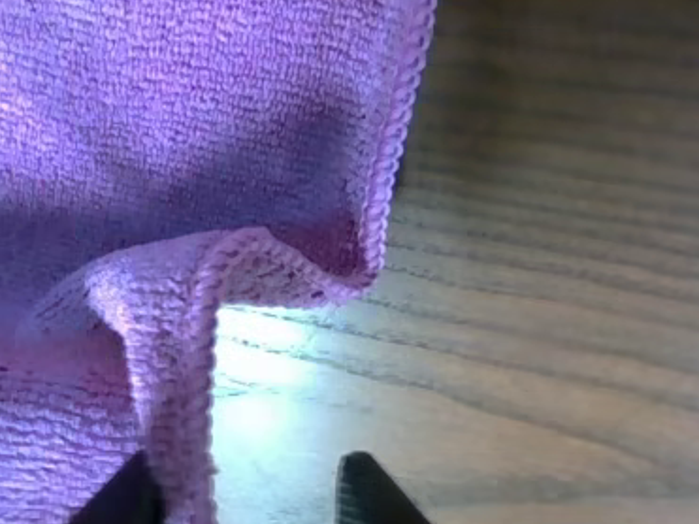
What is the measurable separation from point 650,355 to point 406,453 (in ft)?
0.189

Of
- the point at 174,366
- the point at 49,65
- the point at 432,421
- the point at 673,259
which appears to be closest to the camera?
the point at 174,366

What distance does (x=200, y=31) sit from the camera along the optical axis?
0.105m

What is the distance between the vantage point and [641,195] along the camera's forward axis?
12.1 cm

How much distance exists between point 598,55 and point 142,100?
3.13 inches

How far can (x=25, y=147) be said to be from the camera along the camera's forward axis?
0.114 m

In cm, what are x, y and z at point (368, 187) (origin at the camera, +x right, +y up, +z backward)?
(0.3, 1.3, -11.3)

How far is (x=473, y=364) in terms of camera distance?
0.140m

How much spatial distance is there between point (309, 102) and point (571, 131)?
0.047 m

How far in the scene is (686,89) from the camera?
113 millimetres

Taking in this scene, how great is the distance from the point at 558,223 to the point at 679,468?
70 millimetres

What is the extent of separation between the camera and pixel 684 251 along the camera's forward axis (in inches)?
4.97

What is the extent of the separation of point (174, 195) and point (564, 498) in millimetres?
119

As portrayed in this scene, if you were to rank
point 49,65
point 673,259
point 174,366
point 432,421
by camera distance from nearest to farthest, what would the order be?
point 174,366
point 49,65
point 673,259
point 432,421

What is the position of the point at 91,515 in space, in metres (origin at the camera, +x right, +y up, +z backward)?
(-0.030, -0.029, -0.066)

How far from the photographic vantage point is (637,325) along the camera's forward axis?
0.134m

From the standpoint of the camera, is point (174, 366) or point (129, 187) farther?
point (129, 187)

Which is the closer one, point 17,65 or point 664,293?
point 17,65

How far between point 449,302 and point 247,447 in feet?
0.214

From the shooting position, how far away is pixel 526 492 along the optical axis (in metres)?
0.157

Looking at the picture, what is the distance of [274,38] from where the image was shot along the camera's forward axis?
10.5 cm

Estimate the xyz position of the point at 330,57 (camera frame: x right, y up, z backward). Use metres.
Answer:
(-0.004, 0.035, -0.106)

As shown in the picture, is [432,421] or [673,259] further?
[432,421]
